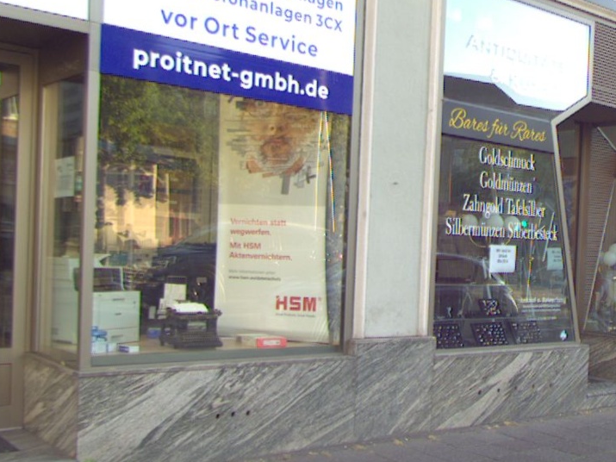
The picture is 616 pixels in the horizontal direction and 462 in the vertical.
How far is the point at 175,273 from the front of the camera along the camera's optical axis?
21.1 feet

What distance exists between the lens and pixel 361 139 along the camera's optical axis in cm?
568

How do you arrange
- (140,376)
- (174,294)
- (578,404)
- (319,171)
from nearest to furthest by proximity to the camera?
(140,376) < (319,171) < (174,294) < (578,404)

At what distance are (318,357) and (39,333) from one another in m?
1.69

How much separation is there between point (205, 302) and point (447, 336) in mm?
1888

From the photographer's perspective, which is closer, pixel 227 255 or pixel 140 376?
pixel 140 376

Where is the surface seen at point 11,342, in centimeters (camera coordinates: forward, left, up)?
(520, 172, -63)

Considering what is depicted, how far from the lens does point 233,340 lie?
18.9 feet

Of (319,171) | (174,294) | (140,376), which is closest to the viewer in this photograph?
(140,376)

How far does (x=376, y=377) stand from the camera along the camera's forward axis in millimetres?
5700

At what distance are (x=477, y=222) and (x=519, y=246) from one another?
1461 mm

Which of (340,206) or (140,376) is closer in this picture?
(140,376)

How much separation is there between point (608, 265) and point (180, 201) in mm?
5136

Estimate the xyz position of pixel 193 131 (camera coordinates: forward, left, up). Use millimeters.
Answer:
(7189, 921, 779)

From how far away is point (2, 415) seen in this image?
5.23 meters

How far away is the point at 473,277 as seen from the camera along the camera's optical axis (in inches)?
327

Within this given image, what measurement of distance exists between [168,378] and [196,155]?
273 centimetres

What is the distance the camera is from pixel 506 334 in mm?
7456

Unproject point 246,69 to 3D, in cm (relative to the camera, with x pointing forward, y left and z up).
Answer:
(524, 35, 93)

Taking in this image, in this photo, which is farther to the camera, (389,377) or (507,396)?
(507,396)

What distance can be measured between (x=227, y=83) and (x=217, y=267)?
139 cm

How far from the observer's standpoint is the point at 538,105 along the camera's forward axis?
7369 millimetres

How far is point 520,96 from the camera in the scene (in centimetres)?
775
